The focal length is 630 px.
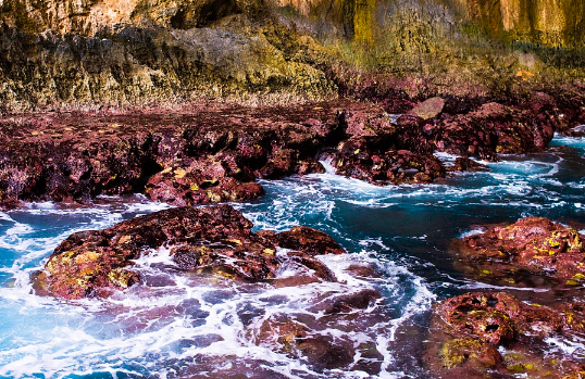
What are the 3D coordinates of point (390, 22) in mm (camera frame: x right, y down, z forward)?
(3243, -5548, 20885)

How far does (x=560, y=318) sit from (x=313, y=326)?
252cm

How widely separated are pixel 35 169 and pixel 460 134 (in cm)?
1039

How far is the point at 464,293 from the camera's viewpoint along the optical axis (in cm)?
732

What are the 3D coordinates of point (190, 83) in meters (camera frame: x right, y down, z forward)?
(-2.51, -2.64, 15.26)

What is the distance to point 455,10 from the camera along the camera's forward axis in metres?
21.6

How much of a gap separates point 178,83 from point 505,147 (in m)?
8.44

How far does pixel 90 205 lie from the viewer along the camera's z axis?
10.5m

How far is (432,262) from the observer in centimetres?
863

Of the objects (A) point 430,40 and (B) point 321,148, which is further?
(A) point 430,40

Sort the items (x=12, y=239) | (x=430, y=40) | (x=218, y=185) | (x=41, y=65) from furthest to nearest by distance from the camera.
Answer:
(x=430, y=40) → (x=41, y=65) → (x=218, y=185) → (x=12, y=239)

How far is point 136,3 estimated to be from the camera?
16.4m

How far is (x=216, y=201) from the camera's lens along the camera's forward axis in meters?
11.1

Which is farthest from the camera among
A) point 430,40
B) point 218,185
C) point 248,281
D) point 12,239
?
point 430,40

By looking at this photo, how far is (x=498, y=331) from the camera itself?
632cm

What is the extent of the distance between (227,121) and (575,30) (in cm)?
1622

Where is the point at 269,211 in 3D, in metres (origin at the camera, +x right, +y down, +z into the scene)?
(-0.41, 0.37, 10.79)

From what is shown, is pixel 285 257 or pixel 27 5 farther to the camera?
pixel 27 5

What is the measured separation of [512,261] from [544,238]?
0.54 meters

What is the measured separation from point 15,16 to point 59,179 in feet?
20.7

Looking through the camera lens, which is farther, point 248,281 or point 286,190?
point 286,190

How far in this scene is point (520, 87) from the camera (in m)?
21.3

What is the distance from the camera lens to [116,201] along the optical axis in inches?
428
